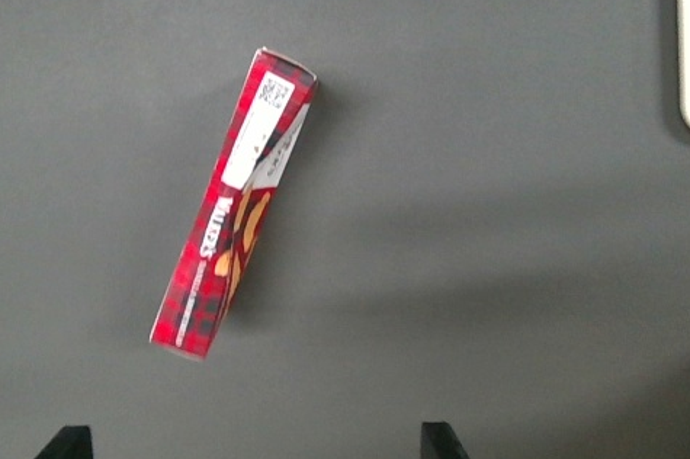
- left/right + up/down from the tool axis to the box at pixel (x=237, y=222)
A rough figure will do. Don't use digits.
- left twenty-six millimetres and up thirty-one millimetres
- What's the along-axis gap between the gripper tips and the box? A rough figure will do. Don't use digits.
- two hundred thirty-six millimetres
